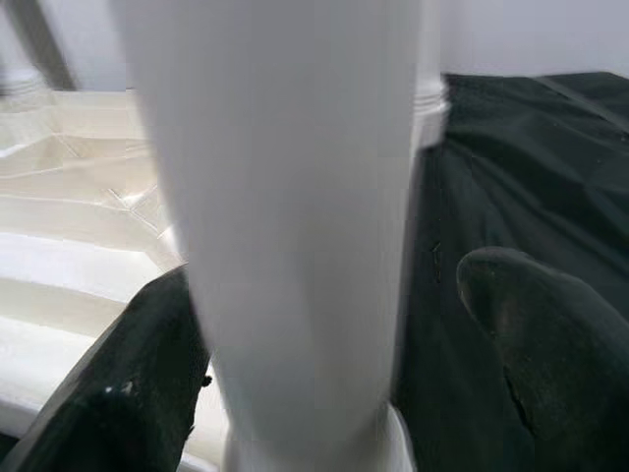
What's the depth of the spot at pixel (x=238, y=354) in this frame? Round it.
6 cm.
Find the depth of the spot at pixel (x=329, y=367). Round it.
6 cm.
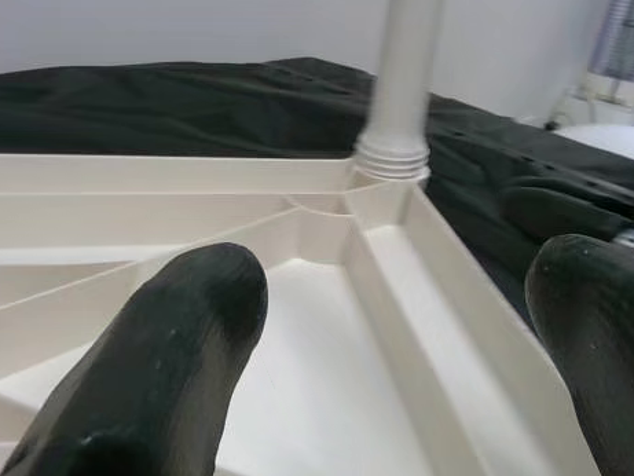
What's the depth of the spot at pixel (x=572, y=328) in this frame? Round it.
8 cm.
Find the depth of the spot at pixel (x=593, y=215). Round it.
24 cm.
